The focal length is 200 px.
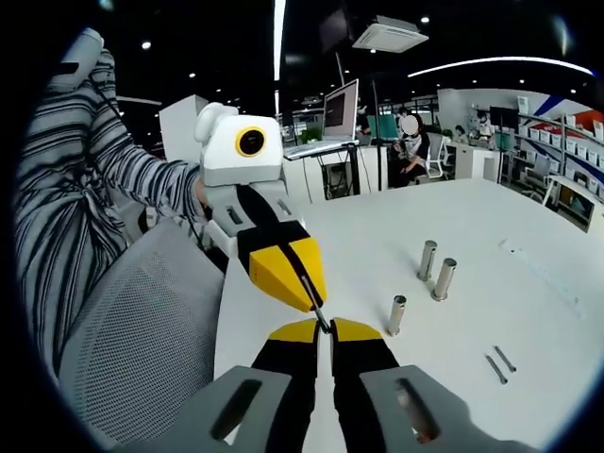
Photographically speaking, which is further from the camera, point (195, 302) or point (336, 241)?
point (336, 241)

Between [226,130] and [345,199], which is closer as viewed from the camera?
[226,130]

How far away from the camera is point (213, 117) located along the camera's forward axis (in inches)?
5.67

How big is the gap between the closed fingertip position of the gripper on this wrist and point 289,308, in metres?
0.163

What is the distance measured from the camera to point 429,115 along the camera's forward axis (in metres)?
4.532

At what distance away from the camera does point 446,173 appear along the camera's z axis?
3.007 metres

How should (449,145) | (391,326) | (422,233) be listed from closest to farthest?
(391,326)
(422,233)
(449,145)

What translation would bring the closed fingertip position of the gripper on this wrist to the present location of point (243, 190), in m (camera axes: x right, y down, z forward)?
(-0.069, -0.099, 0.046)

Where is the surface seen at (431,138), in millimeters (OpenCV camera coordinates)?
(1598, -1264, 2167)

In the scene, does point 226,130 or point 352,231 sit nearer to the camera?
point 226,130

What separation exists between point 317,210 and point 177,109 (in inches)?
168.46

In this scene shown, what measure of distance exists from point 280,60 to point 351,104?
3.845 meters

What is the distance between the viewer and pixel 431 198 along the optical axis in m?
0.570

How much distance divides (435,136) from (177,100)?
15.418 ft

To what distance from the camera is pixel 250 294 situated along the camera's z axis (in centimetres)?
30.6

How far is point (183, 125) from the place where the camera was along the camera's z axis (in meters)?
2.966

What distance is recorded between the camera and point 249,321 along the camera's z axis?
255mm

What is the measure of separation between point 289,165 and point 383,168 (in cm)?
108.1

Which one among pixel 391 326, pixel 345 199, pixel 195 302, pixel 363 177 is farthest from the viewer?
pixel 363 177

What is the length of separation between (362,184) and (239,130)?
7.019 ft

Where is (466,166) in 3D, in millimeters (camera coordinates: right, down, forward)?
(2556, -1083, 2507)

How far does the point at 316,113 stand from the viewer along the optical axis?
4569 millimetres

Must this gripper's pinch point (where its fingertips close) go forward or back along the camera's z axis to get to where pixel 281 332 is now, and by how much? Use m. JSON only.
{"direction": "back", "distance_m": 0.036}

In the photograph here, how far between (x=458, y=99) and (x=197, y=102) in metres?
6.420

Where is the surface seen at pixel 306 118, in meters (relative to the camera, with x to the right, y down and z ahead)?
(-0.205, -2.890, 4.553)

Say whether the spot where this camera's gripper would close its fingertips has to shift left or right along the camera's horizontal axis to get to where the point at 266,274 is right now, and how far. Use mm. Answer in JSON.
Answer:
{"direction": "left", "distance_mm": 32}

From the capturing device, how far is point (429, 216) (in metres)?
0.466
